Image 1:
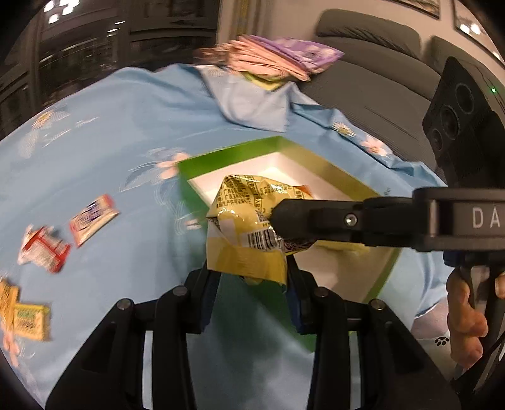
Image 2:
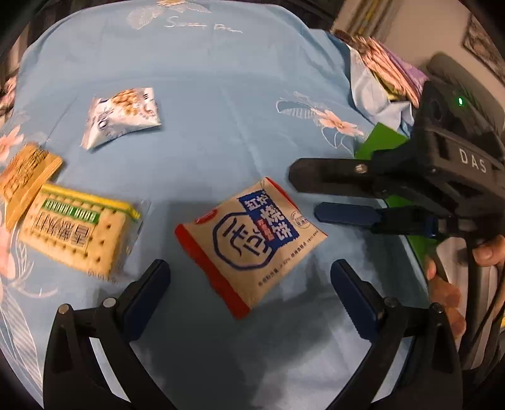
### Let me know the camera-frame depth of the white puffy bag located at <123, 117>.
137 millimetres.

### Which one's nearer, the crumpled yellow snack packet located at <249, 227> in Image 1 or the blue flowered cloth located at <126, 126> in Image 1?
The crumpled yellow snack packet.

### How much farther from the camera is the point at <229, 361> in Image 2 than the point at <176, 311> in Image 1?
22 millimetres.

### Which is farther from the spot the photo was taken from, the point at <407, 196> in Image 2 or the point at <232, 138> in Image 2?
The point at <232, 138> in Image 2.

